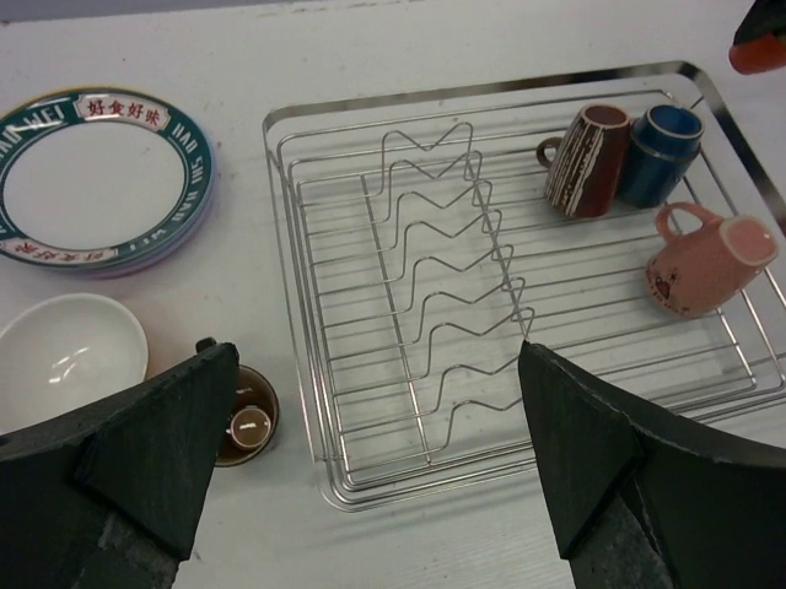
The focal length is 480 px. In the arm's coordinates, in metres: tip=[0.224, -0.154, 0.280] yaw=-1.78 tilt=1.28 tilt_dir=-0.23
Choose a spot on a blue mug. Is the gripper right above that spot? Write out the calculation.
Blue mug: at (667, 135)
Where the gripper would land: (364, 466)
Gap right in the image ≈ 0.247 m
Gap up in the image ≈ 0.255 m
Image right, in the arm's axes = (cos(yaw), sin(yaw)) = (cos(-1.78), sin(-1.78)) = (-0.208, -0.978)
Image up, in the arm's axes = (-sin(yaw), cos(yaw)) = (0.978, -0.208)
Move = gap right × image right + gap up × image up = 0.247 × (-0.208, -0.978) + 0.255 × (0.978, -0.208) = (0.198, -0.295) m
Goal = tip + move = (0.224, -0.154) + (0.198, -0.295) = (0.422, -0.449) m
Distance to move = √(0.198² + (-0.295)²) = 0.355 m
Lined up (within 0.02 m)? 0.355 ≥ 0.02, so no
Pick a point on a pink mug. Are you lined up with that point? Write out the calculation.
Pink mug: at (705, 264)
Where the gripper would land: (364, 466)
Gap right in the image ≈ 0.266 m
Gap up in the image ≈ 0.143 m
Image right, in the arm's axes = (cos(yaw), sin(yaw)) = (cos(-1.78), sin(-1.78)) = (-0.208, -0.978)
Image up, in the arm's axes = (-sin(yaw), cos(yaw)) = (0.978, -0.208)
Move = gap right × image right + gap up × image up = 0.266 × (-0.208, -0.978) + 0.143 × (0.978, -0.208) = (0.085, -0.290) m
Goal = tip + move = (0.224, -0.154) + (0.085, -0.290) = (0.309, -0.444) m
Distance to move = √(0.085² + (-0.290)²) = 0.302 m
Lined up (within 0.02 m)? 0.302 ≥ 0.02, so no
